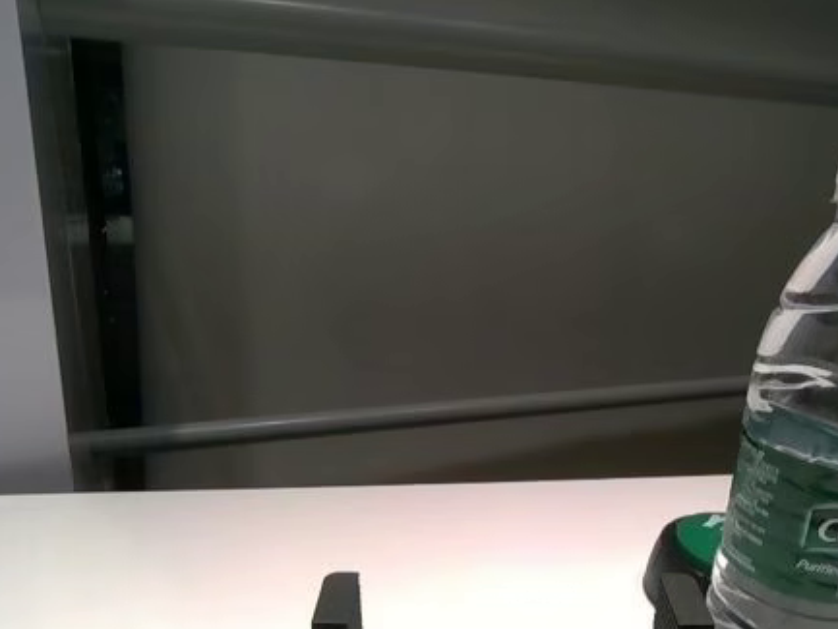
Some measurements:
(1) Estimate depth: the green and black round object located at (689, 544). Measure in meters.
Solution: 0.381 meters
